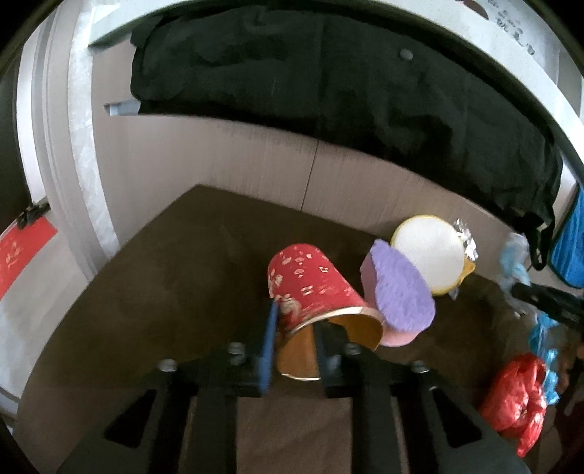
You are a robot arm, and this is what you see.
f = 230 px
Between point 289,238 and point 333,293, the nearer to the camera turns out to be point 333,293.
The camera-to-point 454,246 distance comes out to 224 mm.
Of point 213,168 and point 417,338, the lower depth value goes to point 417,338.
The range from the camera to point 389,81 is 163 mm.
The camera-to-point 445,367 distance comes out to 155 mm.
